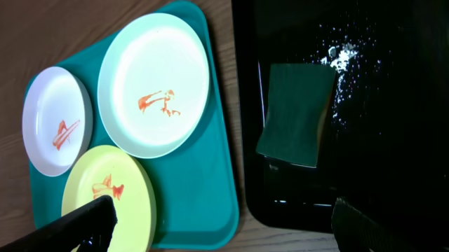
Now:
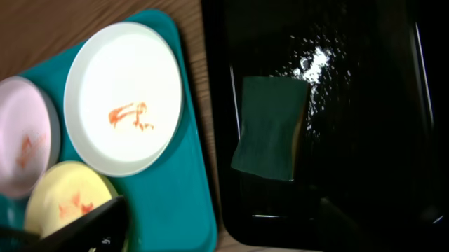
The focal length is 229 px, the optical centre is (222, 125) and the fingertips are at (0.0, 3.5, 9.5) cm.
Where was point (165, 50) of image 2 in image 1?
[194, 39]
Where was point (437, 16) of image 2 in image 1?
out of view
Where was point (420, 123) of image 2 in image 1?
out of view
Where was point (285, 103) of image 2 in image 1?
[311, 89]
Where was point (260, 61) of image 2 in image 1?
[287, 49]
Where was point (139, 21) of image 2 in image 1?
[169, 12]
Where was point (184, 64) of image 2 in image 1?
[211, 53]
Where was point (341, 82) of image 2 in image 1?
[370, 70]
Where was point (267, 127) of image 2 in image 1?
[293, 113]
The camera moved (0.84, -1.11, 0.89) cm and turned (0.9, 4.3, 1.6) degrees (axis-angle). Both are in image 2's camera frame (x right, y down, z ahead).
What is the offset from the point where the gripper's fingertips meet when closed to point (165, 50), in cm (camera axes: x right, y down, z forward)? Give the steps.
In image 1: (194, 39)
Lens distortion: small
Without the rotation = (194, 39) rotated by (-0.9, -4.3, -1.6) degrees = (174, 43)
Disparity in x = 174 - 165 = 9 px, too small to triangulate
Depth: about 26.0 cm
Right of the camera = (x - centre x) * depth / focal length = (165 - 222) * 26.0 / 229 = -6.5 cm
Down from the camera = (y - centre y) * depth / focal length = (50 - 125) * 26.0 / 229 = -8.5 cm
Offset = (right, down, depth) - fingertips = (-6.5, -8.5, 26.0) - (0.0, 3.5, 9.5) = (-6.5, -12.0, 16.5) cm
Between the fingers? no
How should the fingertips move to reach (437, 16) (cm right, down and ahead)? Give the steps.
In image 1: out of view, so can't triangulate
Depth: about 17.9 cm
Right of the camera: about 17.0 cm
Down from the camera: about -8.6 cm
Offset = (right, down, depth) - fingertips = (17.0, -8.6, 17.9) - (0.0, 3.5, 9.5) = (17.0, -12.1, 8.4) cm
Between the fingers? no
